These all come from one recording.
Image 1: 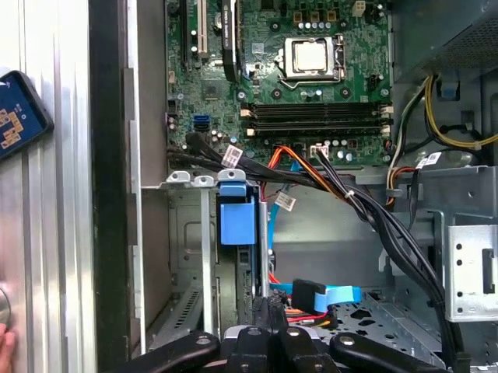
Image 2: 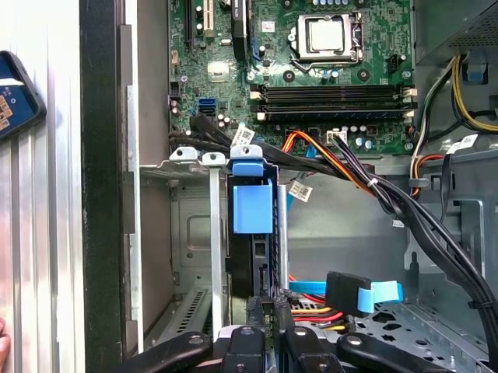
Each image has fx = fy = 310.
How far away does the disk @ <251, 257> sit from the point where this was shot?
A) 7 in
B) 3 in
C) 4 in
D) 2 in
A) 7 in
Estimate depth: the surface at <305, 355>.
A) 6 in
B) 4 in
B) 4 in
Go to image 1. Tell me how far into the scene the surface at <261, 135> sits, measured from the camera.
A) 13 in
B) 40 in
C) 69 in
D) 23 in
A) 13 in
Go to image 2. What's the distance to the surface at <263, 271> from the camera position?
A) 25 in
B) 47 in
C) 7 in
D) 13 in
C) 7 in
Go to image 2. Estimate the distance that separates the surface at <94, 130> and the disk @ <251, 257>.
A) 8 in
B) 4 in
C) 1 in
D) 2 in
B) 4 in
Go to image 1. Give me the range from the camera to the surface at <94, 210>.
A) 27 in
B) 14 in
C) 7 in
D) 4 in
C) 7 in
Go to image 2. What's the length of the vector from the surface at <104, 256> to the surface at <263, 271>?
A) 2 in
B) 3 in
B) 3 in
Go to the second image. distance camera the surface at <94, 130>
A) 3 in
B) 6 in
B) 6 in
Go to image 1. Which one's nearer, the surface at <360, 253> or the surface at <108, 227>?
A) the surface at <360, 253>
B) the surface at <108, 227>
B) the surface at <108, 227>
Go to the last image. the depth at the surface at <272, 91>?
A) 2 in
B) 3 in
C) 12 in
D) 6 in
C) 12 in
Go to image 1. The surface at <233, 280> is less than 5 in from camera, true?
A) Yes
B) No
B) No
